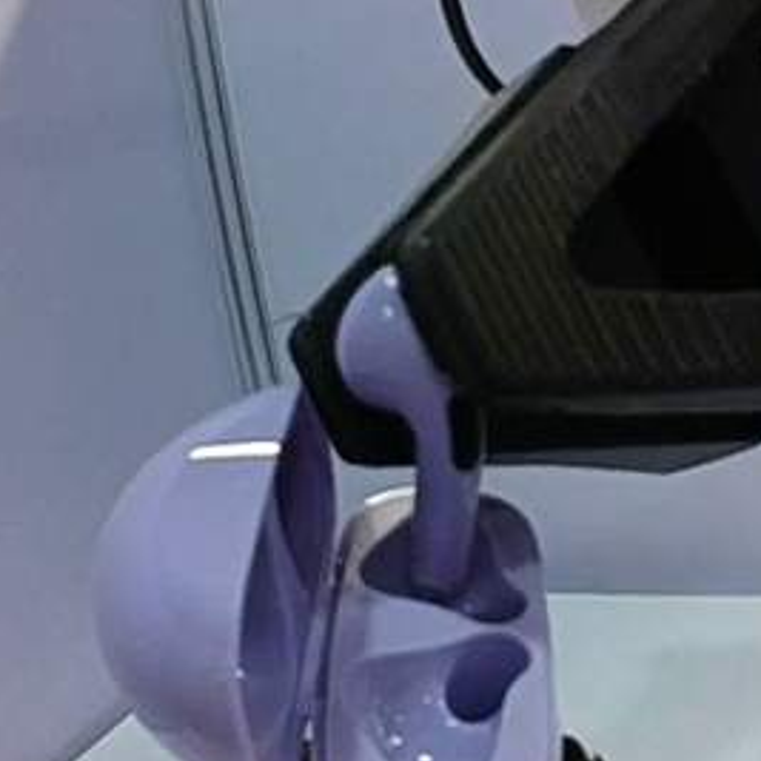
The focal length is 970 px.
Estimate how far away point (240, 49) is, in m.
0.96
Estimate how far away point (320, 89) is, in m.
0.93
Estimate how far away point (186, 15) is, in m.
0.95
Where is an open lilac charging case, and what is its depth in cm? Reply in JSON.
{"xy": [428, 736], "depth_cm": 7.3}
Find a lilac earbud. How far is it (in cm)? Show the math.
Position in the image: (428, 494)
Endpoints: (362, 285), (464, 572)
Apparent size = sqrt((464 - 362)^2 + (572 - 285)^2) = 305 px
Real size: about 2.8 cm
Depth = focal length * real size / apparent size = 970 * 2.8 / 305 = 8.9 cm
